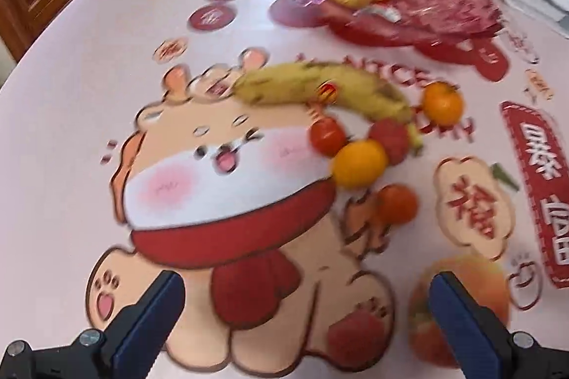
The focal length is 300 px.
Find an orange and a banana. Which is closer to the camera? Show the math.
Orange: at (361, 161), depth ≈ 18.8 cm
Banana: at (342, 85), depth ≈ 21.3 cm
Compare the depths: 18.8 < 21.3
Answer: orange
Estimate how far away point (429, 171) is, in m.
0.221
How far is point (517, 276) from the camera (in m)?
0.187
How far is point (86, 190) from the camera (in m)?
0.190
